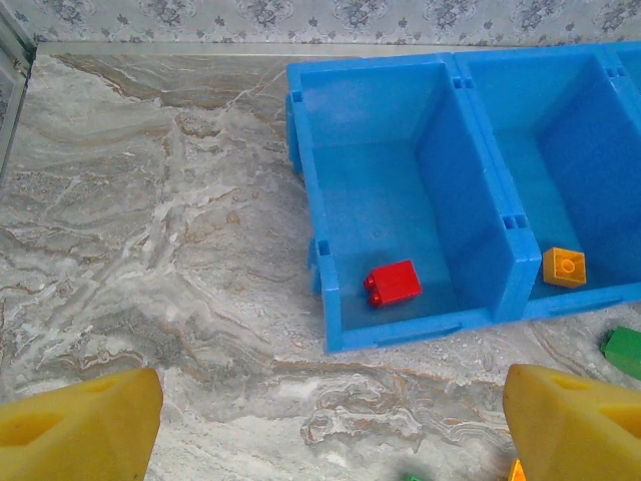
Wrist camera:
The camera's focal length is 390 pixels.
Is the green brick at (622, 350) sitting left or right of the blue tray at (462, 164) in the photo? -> Right
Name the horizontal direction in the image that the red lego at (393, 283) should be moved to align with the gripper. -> Left
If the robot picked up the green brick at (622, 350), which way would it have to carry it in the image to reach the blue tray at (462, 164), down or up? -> Up
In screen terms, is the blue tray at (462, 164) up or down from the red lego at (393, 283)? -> Up
